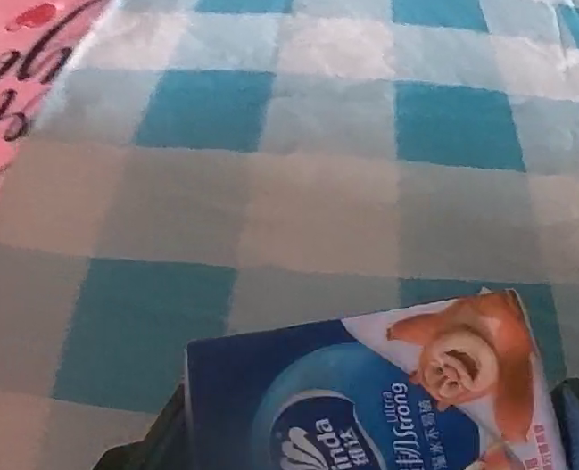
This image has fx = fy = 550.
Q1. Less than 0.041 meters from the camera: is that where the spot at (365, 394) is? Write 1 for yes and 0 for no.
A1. 0

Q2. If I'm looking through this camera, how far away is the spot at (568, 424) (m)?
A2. 0.095

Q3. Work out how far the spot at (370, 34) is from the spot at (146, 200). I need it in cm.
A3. 15.2

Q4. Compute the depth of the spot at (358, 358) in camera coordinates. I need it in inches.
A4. 4.1

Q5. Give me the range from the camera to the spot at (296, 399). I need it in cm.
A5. 10.1

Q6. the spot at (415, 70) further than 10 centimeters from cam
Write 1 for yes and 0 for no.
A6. 1

